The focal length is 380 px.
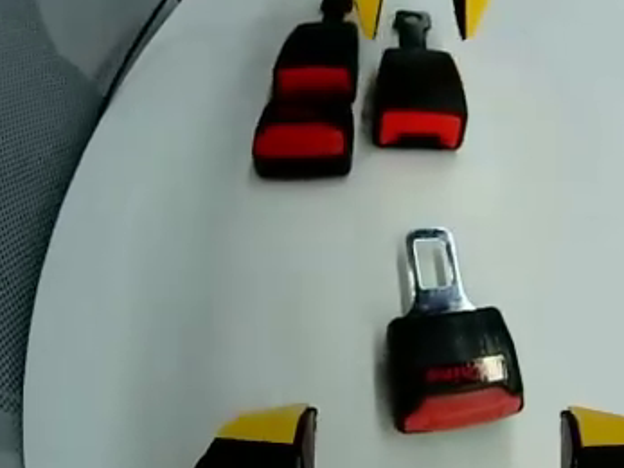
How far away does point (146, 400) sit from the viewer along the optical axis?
164 mm

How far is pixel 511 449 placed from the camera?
0.424ft

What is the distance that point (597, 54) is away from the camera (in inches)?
9.59

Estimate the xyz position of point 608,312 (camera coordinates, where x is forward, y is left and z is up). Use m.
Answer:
(0.147, -0.146, -0.042)

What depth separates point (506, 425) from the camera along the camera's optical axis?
0.14m

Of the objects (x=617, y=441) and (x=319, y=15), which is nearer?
(x=617, y=441)

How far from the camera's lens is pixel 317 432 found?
0.15 metres

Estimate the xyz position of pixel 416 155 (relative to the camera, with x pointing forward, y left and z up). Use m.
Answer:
(0.207, -0.058, 0.045)

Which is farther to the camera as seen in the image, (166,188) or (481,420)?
(166,188)

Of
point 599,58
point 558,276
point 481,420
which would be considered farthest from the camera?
point 599,58

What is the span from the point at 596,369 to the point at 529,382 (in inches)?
1.46

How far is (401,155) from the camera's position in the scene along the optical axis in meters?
0.21

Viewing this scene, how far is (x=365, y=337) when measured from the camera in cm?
16.4

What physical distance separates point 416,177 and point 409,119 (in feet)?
0.10

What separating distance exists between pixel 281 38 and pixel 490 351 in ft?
0.88

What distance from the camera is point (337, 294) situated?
0.18m

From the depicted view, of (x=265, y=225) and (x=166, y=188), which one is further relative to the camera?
(x=166, y=188)

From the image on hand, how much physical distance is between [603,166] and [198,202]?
25.0 cm

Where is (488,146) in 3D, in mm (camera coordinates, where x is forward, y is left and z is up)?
(204, -103, 53)

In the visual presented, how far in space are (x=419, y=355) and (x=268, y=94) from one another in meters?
0.19

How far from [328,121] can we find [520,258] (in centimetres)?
12.0

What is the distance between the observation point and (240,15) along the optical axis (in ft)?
1.01

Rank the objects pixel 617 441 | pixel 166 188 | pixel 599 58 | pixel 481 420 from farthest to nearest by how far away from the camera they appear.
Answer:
pixel 599 58
pixel 166 188
pixel 481 420
pixel 617 441
